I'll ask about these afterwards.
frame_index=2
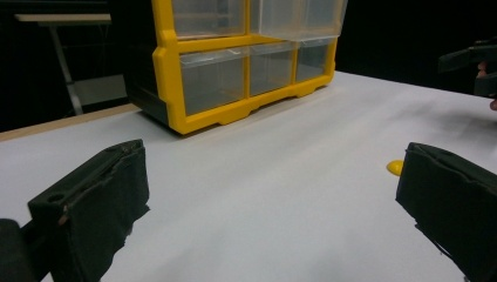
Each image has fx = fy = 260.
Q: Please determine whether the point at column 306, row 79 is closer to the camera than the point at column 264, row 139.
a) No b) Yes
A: a)
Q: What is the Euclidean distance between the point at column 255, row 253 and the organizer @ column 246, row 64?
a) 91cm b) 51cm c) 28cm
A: c)
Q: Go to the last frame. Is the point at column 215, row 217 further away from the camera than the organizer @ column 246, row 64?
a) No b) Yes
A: a)
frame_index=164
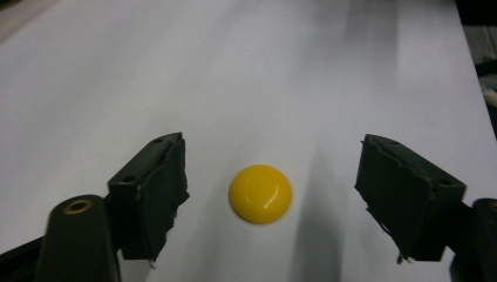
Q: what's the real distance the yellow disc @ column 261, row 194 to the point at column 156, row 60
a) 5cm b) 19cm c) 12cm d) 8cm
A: c)
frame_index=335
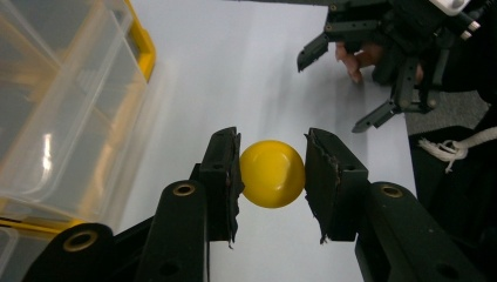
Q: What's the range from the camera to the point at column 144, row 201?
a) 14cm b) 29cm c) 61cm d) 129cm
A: b)
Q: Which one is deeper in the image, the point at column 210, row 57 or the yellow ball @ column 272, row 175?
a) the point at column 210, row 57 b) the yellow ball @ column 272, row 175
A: a)
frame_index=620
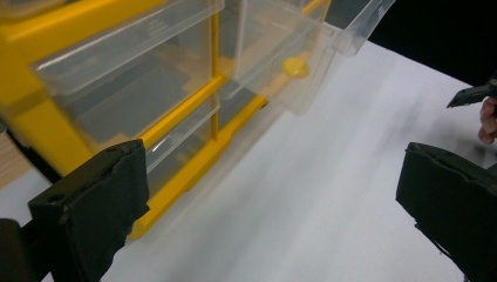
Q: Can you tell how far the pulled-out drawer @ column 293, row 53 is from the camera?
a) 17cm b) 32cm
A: a)
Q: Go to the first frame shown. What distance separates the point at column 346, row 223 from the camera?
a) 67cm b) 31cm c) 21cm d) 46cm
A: c)
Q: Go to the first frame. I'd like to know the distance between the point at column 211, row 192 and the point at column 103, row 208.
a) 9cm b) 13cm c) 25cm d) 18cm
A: d)
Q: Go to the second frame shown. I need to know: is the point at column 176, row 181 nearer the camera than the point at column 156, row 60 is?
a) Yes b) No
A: a)
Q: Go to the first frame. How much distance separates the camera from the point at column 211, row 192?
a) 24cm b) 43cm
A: a)
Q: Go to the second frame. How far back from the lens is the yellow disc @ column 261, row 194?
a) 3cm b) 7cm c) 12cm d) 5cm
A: c)
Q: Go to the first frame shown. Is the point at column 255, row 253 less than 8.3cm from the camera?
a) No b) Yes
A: a)
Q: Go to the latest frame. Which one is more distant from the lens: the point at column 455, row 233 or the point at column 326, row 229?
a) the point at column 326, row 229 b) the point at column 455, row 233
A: a)
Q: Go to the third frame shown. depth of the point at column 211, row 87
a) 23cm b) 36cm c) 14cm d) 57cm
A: b)
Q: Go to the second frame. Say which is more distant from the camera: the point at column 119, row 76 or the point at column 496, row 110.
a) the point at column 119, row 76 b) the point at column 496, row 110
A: b)
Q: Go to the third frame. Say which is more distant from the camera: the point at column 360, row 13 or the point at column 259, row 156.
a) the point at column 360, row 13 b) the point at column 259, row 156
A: a)
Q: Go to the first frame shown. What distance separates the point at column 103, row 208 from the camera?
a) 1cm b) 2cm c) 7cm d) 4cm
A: c)
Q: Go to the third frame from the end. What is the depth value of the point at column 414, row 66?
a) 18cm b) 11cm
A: a)
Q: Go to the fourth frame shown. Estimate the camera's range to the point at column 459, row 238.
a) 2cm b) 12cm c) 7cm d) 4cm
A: c)
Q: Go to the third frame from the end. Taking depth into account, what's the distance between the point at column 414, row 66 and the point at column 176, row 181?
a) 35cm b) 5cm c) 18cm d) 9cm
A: c)
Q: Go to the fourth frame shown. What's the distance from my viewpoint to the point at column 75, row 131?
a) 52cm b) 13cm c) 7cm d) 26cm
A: b)
